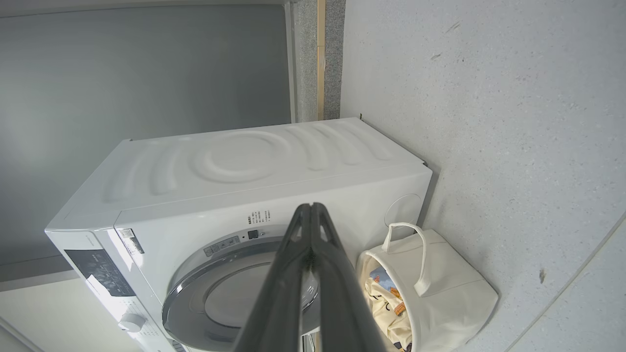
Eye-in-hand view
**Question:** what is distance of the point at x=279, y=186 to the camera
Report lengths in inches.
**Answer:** 20.4 in

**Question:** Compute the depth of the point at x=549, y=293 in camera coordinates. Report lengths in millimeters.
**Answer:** 388 mm

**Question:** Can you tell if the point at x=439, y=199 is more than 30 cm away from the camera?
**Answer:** yes

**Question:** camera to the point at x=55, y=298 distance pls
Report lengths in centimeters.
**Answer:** 120.6 cm

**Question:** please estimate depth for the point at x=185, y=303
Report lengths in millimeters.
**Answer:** 545 mm

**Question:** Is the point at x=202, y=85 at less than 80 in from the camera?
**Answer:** yes

